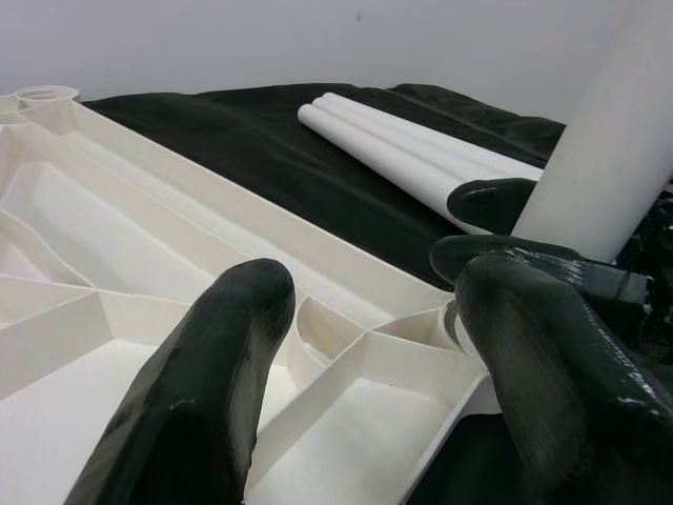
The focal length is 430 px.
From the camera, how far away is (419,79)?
0.819 metres

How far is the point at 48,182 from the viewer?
12.51 inches

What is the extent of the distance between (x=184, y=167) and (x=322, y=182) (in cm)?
12.9

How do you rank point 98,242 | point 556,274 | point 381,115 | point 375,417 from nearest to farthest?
1. point 556,274
2. point 375,417
3. point 98,242
4. point 381,115

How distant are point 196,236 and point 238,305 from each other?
190 millimetres

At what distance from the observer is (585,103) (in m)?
0.144

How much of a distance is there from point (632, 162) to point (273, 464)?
16.1 centimetres

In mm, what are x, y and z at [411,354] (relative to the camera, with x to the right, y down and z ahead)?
(29, 45, 188)

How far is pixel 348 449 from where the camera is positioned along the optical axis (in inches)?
6.76

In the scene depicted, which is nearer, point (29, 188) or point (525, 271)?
point (525, 271)

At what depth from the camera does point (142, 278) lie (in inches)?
9.76

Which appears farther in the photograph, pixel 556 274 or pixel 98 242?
pixel 98 242

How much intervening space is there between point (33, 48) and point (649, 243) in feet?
1.791

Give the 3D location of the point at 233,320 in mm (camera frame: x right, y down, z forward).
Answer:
(-19, 11, 70)

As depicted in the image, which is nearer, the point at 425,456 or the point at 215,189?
the point at 425,456

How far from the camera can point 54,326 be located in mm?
181

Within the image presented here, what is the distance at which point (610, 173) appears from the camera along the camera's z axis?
0.449ft

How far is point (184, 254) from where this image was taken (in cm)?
25.9

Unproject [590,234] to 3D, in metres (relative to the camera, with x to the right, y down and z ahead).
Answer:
(0.084, -0.006, 0.145)

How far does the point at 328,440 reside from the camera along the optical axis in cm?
17.3

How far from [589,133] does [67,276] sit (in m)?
0.246

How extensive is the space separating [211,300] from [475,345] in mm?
59

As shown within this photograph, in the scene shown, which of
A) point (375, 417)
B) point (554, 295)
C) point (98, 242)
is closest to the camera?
point (554, 295)
